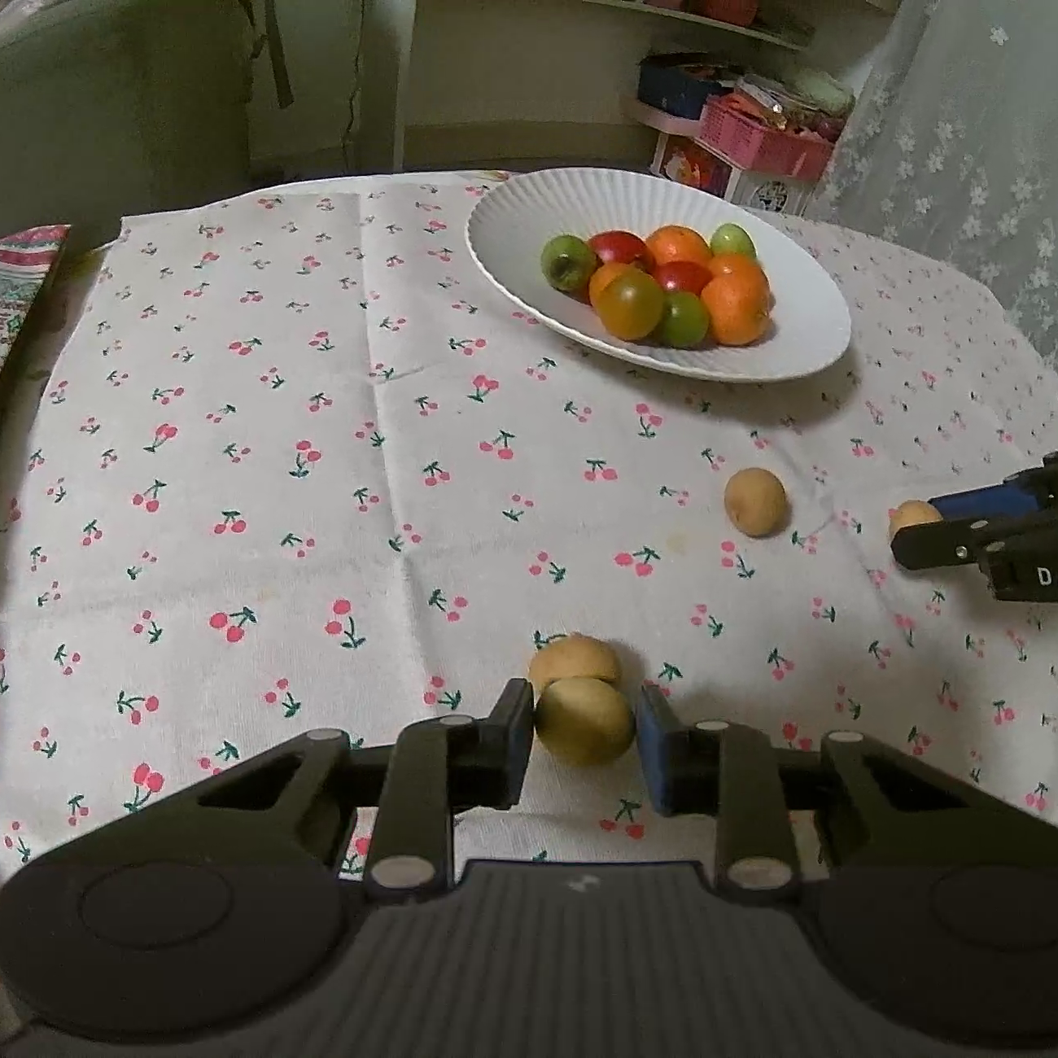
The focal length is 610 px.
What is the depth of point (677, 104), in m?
1.059
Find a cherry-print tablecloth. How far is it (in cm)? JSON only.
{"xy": [277, 456], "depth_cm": 22.4}
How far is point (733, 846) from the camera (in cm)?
6.6
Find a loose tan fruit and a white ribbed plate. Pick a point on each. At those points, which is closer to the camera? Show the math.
Loose tan fruit: pixel (754, 503), depth ≈ 23.3 cm
White ribbed plate: pixel (806, 351), depth ≈ 27.3 cm
Comparison: 23.3 < 27.3
Closer: loose tan fruit
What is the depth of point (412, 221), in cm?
33.1
